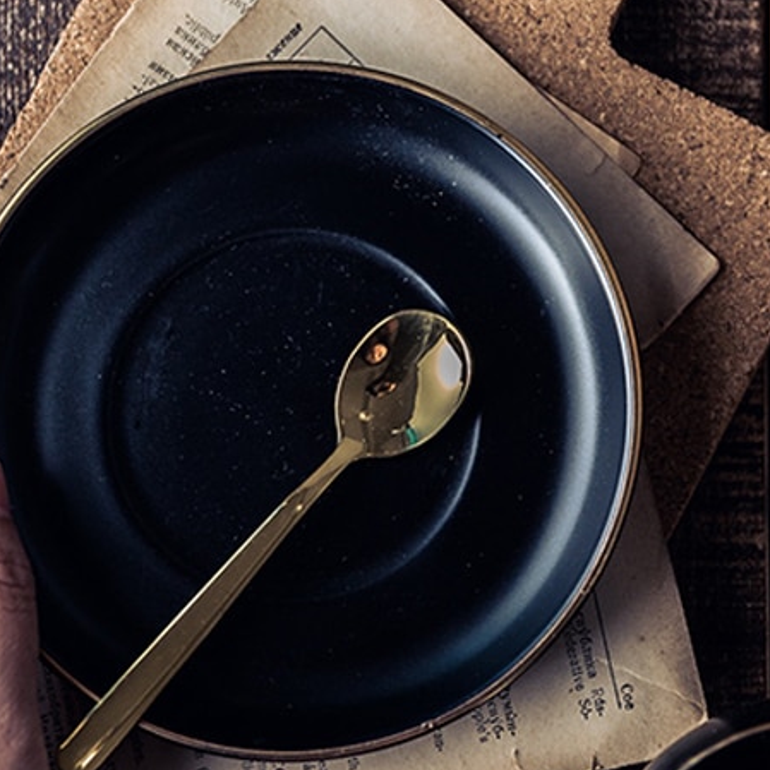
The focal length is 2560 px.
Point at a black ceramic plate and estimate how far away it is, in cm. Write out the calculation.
Pixel: (235, 390)
Opposite edges: (76, 143), (518, 667)
Size in pixels = √((518 - 76)² + (667 - 143)²) = 686 px
Real size ≈ 14.8 cm
Depth = focal length × real size / size in pixels = 2560 × 14.8 / 686 = 55.2 cm
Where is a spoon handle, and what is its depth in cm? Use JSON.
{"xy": [192, 625], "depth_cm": 53.6}
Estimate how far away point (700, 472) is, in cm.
56.4
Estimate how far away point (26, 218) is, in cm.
54.1
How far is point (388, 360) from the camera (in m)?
0.55
